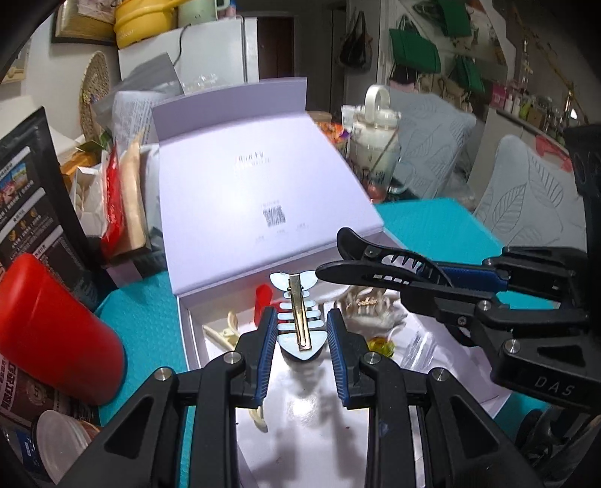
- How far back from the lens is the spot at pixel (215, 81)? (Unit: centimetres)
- ~42.0 centimetres
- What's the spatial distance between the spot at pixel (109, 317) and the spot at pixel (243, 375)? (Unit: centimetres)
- ~25.7 centimetres
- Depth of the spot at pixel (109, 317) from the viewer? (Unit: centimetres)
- ~20.7 centimetres
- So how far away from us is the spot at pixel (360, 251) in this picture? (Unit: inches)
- ~5.0 inches
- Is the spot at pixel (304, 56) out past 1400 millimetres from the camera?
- Yes
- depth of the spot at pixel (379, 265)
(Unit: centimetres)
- ~11.2 centimetres
